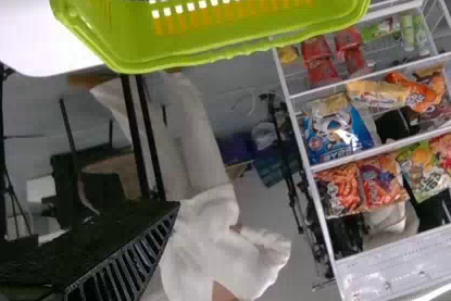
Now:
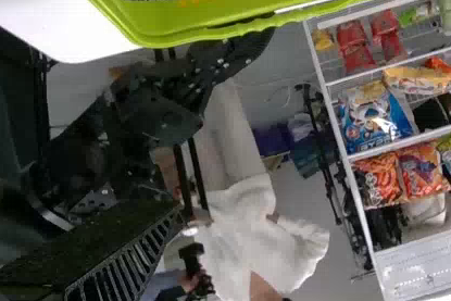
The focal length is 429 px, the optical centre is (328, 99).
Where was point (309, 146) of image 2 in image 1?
[272, 155]
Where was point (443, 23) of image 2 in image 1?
[404, 38]
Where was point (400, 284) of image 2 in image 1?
[359, 291]
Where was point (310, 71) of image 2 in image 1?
[275, 81]
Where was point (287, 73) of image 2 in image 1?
[252, 82]
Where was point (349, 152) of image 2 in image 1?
[312, 163]
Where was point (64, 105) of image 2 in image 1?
[18, 112]
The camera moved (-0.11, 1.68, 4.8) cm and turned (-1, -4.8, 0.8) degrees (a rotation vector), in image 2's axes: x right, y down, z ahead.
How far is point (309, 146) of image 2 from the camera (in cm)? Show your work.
Same point in image 1: (272, 155)
Lens distortion: small
Without the rotation = (272, 155) rotated by (1, 4.8, -0.8) degrees = (309, 148)
Disparity in y = 148 - 146 = 2 px, too small to triangulate
Depth by eye ~ 430.8 cm
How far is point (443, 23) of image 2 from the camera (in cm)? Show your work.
Same point in image 1: (404, 38)
Lens distortion: small
Without the rotation = (404, 38) rotated by (1, 4.8, -0.8) degrees = (441, 28)
Disparity in y = 28 - 23 = 5 px, too small to triangulate
Depth by eye ~ 177.3 cm
